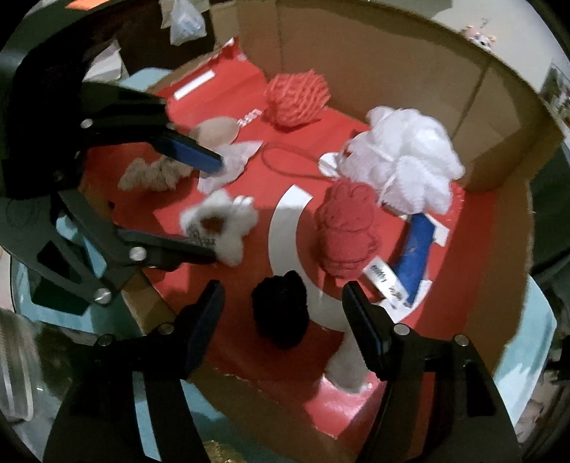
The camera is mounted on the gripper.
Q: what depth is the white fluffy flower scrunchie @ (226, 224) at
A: 14.7cm
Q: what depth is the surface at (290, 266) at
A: 14.9cm
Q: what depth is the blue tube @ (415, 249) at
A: 13.3cm
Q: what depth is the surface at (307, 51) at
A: 17.5cm
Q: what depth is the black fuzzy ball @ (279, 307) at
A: 11.0cm
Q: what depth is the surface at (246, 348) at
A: 12.5cm
